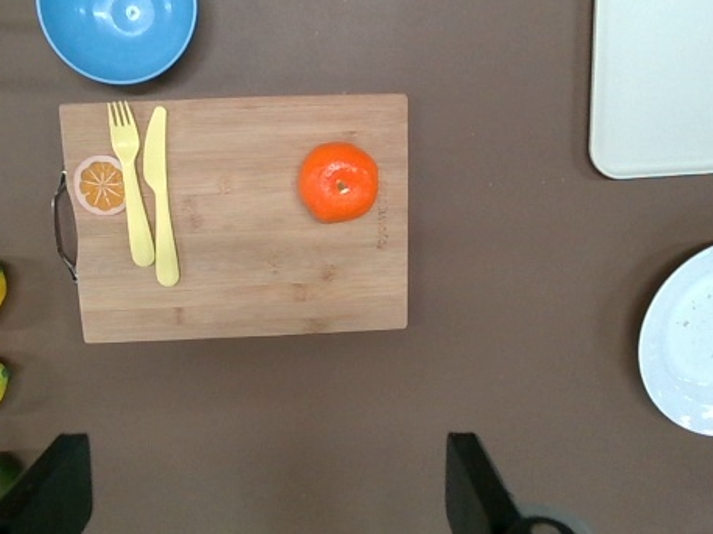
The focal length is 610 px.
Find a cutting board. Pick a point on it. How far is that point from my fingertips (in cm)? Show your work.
Where the fingertips would meet: at (270, 446), depth ≈ 16.4 cm
Cutting board: at (263, 270), depth ≈ 60.6 cm
Ahead = object depth - fingertip depth = 60.6 - 16.4 = 44.2 cm
Right of the fingertips ≈ -3.5 cm
Down from the fingertips ≈ -1.0 cm
Total distance = sqrt(ahead^2 + right^2 + down^2) = sqrt(44.2^2 + (-3.5)^2 + (-1.0)^2) = 44.3 cm
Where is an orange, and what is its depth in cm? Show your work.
Position in the image: (340, 176)
Edges: (298, 182), (377, 182)
Apparent size = 377 - 298 = 79 px
True size ≈ 7.2 cm
Depth = focal length * true size / apparent size = 610 * 7.2 / 79 = 55.6 cm
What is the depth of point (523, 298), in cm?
64.2
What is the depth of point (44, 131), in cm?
58.2
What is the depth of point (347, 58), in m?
0.587
